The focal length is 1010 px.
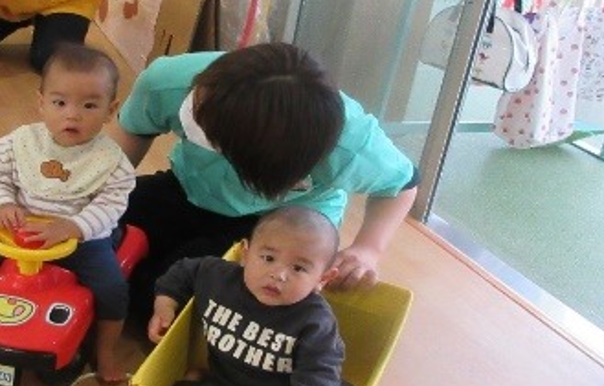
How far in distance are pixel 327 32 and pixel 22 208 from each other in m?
1.70

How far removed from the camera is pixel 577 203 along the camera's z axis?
10.7ft

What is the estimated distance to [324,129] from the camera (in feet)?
4.81

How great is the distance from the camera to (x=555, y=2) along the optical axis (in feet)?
10.5

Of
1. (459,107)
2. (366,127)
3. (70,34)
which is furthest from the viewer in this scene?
(70,34)

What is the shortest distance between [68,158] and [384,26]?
4.90 ft

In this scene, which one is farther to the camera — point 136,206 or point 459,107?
point 459,107

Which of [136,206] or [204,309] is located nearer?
[204,309]

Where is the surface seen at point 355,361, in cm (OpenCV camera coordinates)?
(10, 32, 196)

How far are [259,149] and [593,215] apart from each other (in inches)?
77.7

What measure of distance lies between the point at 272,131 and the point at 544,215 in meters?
1.86

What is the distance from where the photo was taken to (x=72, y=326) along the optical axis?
1.69 metres

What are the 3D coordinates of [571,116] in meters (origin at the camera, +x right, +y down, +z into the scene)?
(0.82, -0.24, 3.23)

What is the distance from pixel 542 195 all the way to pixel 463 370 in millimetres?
1292

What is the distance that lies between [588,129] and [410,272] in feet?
4.23

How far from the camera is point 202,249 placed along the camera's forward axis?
200cm

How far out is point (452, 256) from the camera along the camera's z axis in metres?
2.57

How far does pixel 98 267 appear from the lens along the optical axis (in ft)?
5.85

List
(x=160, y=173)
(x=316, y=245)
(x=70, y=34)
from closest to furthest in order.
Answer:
(x=316, y=245) → (x=160, y=173) → (x=70, y=34)

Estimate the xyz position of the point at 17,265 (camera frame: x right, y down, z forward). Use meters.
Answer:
(-0.49, 0.13, 1.71)

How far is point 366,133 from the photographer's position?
1.84 meters

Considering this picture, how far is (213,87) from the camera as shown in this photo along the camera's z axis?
147 cm

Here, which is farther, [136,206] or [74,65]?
[136,206]
